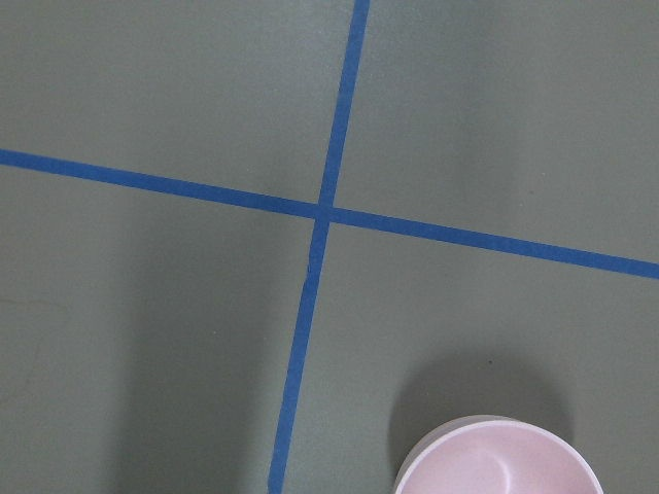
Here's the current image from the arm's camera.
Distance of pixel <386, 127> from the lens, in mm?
315
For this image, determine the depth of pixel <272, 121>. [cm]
31.4
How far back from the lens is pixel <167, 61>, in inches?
12.4
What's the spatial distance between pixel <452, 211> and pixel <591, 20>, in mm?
160
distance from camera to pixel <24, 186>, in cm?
31.2
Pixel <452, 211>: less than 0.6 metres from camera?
yes
